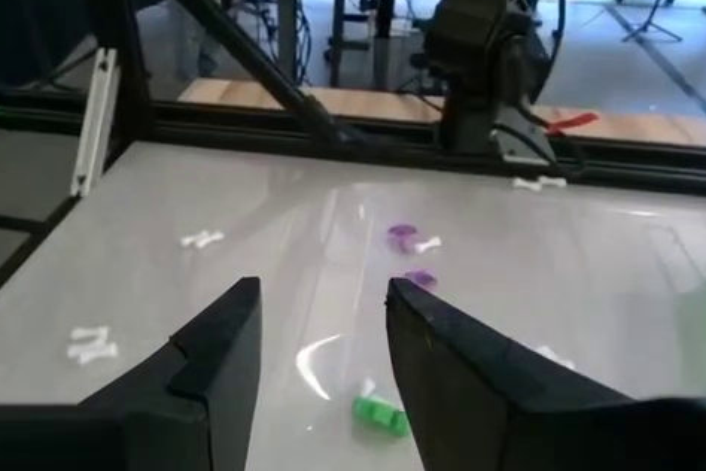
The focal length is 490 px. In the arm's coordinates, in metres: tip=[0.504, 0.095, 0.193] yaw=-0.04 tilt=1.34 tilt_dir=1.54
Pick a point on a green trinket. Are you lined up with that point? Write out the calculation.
Green trinket: pixel (379, 415)
Where the gripper would land, going straight down: below the image
Offset right in the image ≈ 0.039 m
Offset up in the image ≈ 0.086 m
Image right, in the arm's axes = (cos(yaw), sin(yaw)) = (cos(-0.04), sin(-0.04)) = (0.999, -0.040)
Image up, in the arm's axes = (-sin(yaw), cos(yaw)) = (0.040, 0.999)
Move = offset right × image right + offset up × image up = 0.039 × (0.999, -0.040) + 0.086 × (0.040, 0.999) = (0.042, 0.084) m
Target = tip + move = (0.504, 0.095) + (0.042, 0.084) = (0.546, 0.179) m
Distance to move = √(0.042² + 0.084²) = 0.094 m
Lined up (within 0.02 m)? 0.094 ≥ 0.02, so no
